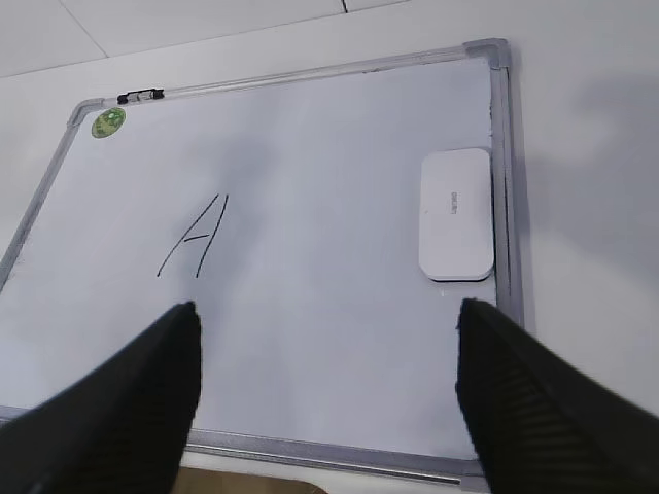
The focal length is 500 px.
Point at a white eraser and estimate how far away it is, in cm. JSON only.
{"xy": [456, 234], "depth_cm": 45.4}
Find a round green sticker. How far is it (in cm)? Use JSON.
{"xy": [108, 122], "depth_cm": 72.2}
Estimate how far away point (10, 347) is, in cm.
58.1
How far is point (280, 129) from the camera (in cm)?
61.0
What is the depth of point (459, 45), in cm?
58.6
